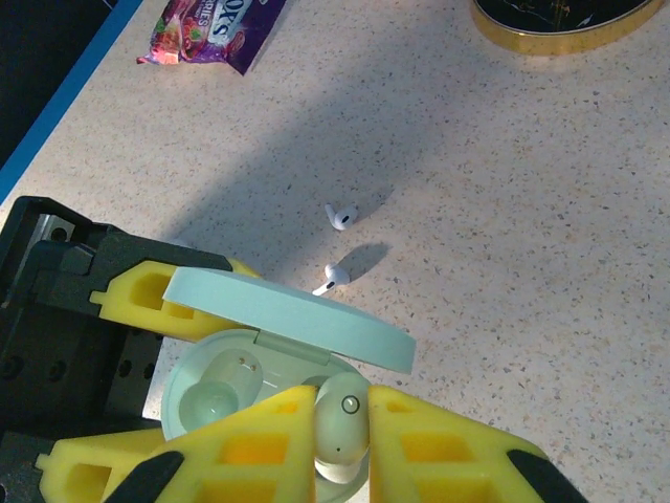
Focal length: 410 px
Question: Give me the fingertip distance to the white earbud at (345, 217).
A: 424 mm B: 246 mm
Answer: B: 246 mm

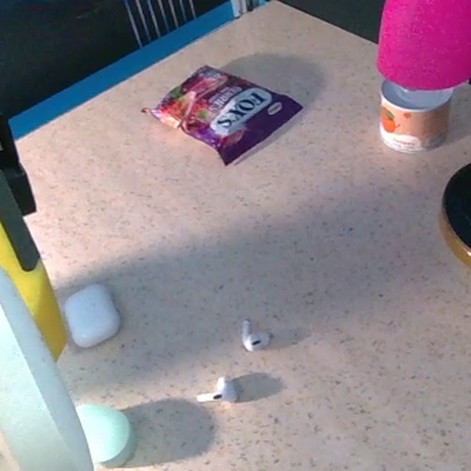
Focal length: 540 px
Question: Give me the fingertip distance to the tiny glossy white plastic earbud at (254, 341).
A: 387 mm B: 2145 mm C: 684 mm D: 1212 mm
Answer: A: 387 mm

